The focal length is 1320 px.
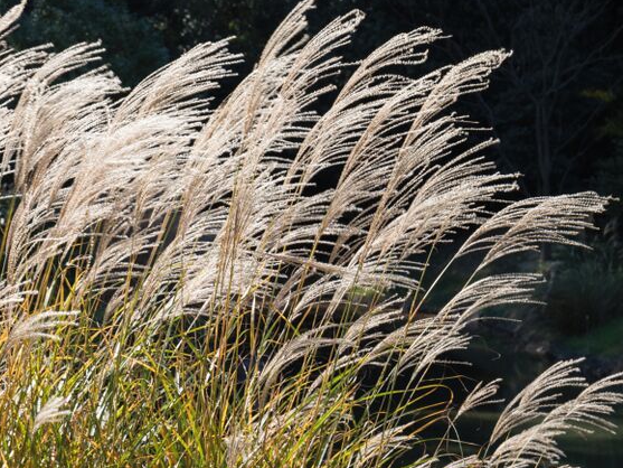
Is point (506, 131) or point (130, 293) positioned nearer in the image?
point (130, 293)

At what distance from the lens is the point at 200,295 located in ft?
10.9

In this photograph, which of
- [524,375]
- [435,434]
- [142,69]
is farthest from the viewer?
[142,69]

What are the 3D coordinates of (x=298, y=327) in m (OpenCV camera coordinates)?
(-0.03, 0.23, 3.24)

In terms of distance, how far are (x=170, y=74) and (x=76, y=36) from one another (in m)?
14.2

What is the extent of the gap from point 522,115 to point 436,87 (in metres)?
15.0

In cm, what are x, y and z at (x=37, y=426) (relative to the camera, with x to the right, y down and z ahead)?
(-56, 39, 269)

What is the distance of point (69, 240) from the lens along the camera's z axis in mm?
3060

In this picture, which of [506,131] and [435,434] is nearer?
[435,434]

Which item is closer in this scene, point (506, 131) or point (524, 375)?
point (524, 375)

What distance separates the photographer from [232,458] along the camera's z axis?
2.84m

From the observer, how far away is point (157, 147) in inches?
126

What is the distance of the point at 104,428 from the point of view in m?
2.88

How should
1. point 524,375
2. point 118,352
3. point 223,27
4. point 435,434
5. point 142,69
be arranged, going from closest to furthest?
point 118,352, point 435,434, point 524,375, point 142,69, point 223,27

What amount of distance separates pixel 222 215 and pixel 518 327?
1153cm

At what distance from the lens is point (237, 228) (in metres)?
2.93

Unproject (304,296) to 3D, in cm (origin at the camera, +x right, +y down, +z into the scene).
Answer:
(-2, 15, 317)

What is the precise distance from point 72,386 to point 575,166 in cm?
1644

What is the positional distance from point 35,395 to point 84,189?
464 mm

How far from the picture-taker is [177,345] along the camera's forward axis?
3.38 m

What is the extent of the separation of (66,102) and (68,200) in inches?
11.9

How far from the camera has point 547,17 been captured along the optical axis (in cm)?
1725

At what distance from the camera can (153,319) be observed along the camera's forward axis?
2.97m
